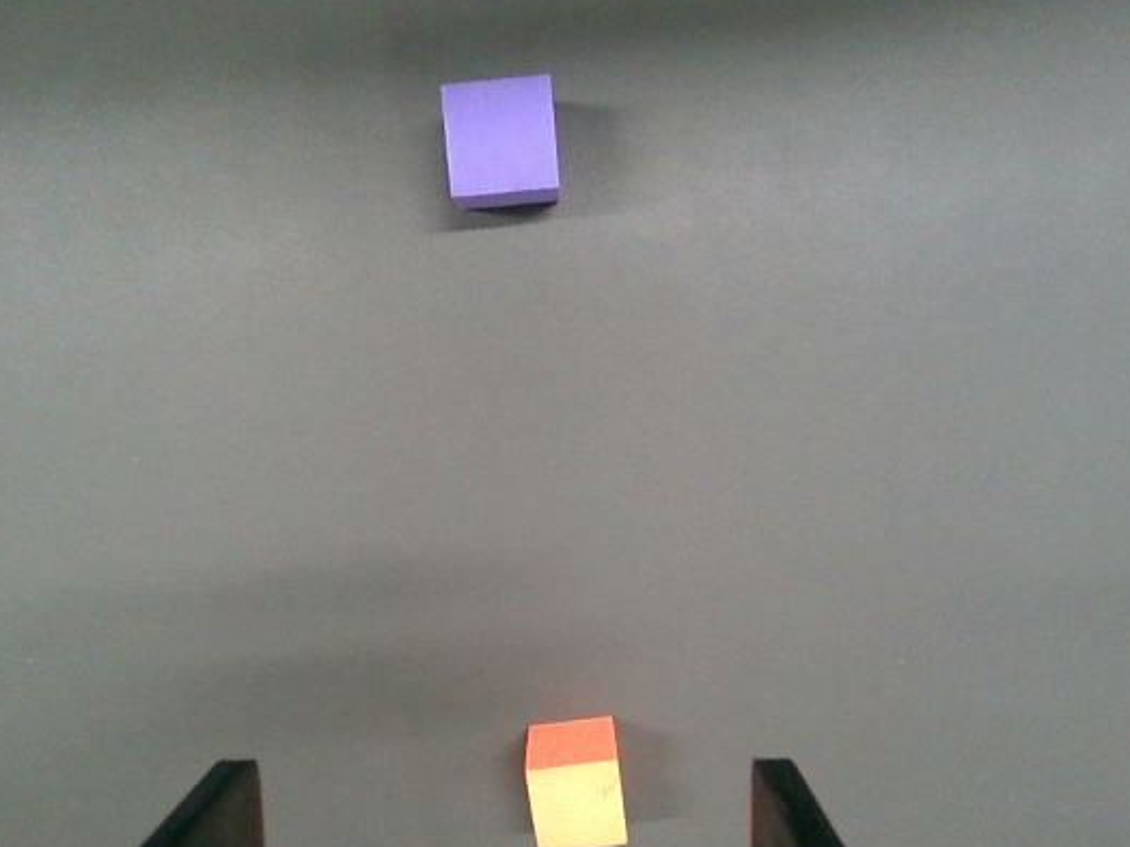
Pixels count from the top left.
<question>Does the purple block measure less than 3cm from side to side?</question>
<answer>no</answer>
